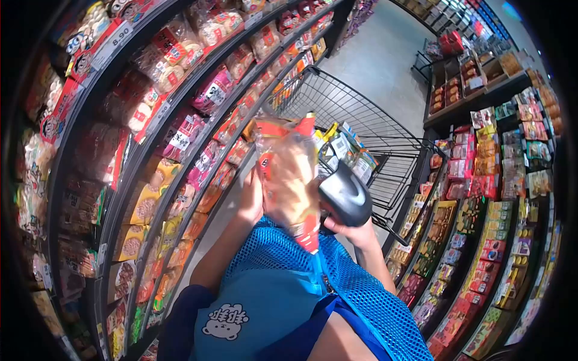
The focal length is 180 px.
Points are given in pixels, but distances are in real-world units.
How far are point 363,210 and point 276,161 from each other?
16.0 centimetres

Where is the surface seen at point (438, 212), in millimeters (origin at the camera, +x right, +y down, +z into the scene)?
(1151, 269, 1024)

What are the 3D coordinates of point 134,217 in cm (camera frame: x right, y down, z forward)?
(-51.7, 13.6, 45.5)

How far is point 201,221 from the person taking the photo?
115.6cm

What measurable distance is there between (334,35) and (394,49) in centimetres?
106.8

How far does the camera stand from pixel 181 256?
1019 mm

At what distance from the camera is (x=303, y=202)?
0.280 metres

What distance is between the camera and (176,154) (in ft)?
1.818

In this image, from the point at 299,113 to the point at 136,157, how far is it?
0.916 m

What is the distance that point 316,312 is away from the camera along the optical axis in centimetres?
16.1

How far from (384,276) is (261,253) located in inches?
10.84

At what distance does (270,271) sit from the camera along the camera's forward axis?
25.8 centimetres

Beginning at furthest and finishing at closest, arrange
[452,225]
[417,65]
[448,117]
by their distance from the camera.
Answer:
[417,65] > [448,117] > [452,225]

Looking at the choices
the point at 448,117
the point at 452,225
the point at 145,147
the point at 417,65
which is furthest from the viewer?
the point at 417,65

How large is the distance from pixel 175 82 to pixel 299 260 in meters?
0.484

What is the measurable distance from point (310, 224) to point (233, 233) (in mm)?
167

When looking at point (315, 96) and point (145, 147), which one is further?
point (315, 96)

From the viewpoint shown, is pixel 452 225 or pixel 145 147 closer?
pixel 145 147

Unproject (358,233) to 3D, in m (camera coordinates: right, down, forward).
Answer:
(0.117, 0.092, 0.274)

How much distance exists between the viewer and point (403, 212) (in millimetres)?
1411

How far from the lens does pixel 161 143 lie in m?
0.474

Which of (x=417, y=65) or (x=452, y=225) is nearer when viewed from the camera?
(x=452, y=225)

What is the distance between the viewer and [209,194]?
1.115 meters
